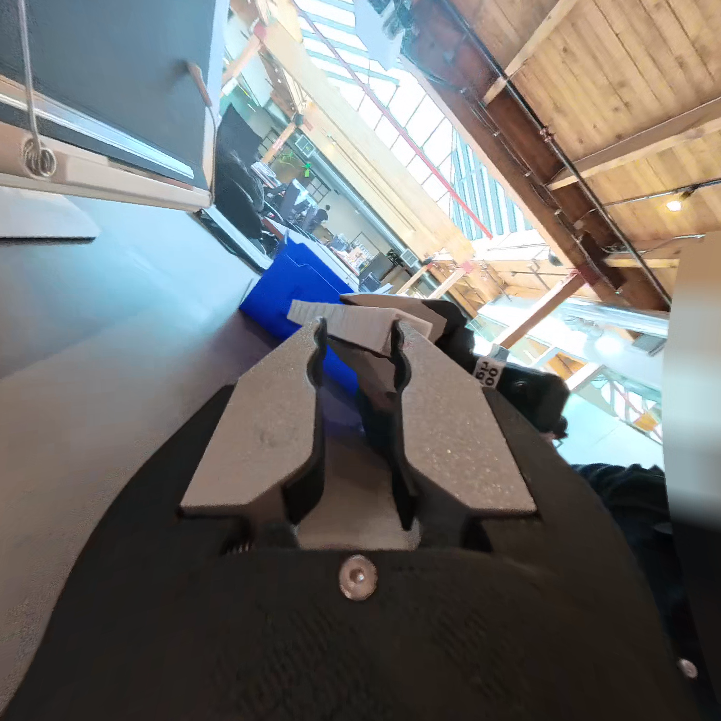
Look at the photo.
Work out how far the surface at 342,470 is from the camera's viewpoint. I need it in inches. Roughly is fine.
12 in, roughly.

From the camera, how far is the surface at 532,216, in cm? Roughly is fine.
The depth is 410 cm.

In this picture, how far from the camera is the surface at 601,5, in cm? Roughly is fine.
Roughly 230 cm from the viewpoint.

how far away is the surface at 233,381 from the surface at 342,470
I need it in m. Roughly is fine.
0.13 m

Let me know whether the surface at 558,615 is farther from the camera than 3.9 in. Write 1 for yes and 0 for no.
0

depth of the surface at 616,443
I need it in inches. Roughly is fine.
The surface at 616,443 sits about 158 in away.

